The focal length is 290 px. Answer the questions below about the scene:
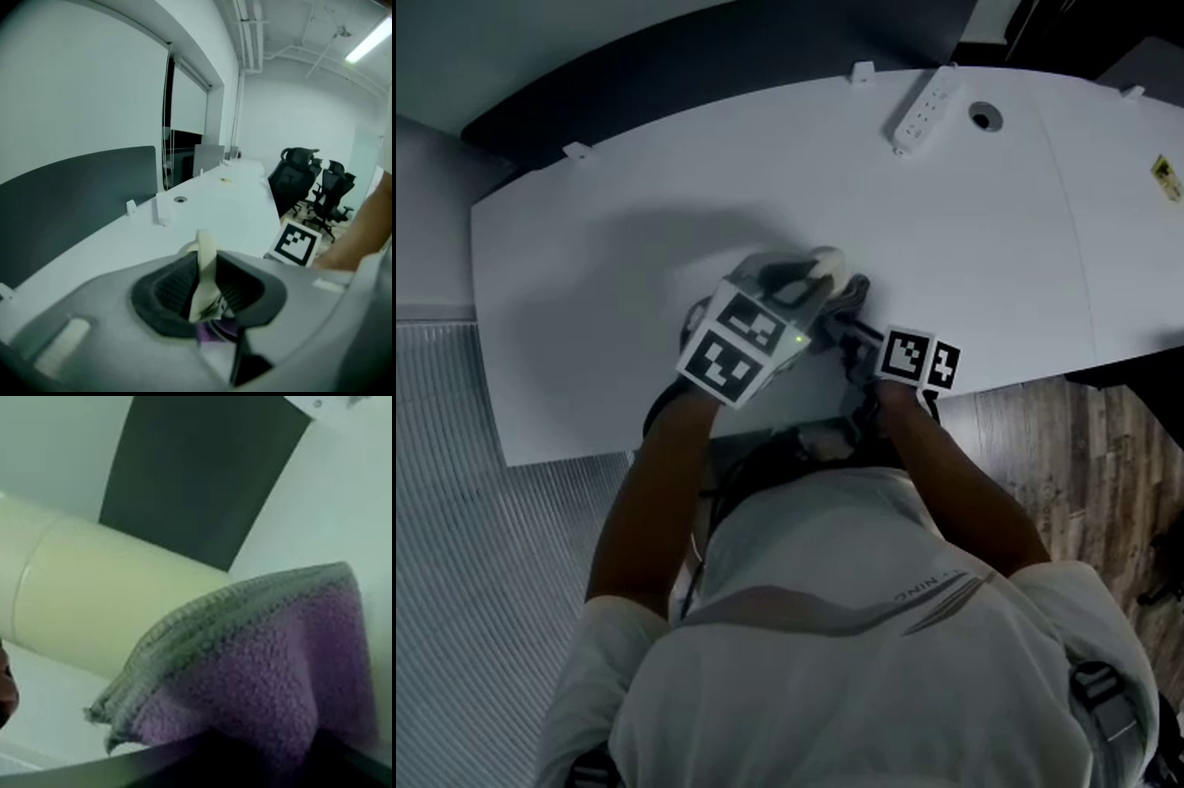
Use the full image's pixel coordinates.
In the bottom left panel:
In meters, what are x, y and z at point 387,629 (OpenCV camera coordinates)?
(0.092, 0.019, 0.118)

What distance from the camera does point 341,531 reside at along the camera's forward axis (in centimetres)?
19.5

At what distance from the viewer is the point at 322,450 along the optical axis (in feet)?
0.95

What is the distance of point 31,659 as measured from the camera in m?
0.89

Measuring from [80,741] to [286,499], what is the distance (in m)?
0.81

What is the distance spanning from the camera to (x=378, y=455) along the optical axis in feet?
0.57

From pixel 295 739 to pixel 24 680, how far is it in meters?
0.95

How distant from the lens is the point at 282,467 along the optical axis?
0.43 meters

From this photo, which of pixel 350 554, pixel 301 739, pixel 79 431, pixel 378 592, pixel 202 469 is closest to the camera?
pixel 301 739

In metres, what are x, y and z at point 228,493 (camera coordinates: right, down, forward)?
(0.050, -0.162, 0.463)

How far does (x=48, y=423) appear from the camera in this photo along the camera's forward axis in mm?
597

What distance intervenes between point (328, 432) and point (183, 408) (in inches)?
8.48

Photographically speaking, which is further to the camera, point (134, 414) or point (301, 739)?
point (134, 414)

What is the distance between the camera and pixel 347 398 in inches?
10.50

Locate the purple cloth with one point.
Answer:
(271, 659)

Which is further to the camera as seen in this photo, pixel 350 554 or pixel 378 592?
pixel 350 554

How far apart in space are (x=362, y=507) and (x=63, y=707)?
91.1cm

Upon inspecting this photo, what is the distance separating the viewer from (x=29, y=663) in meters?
0.88
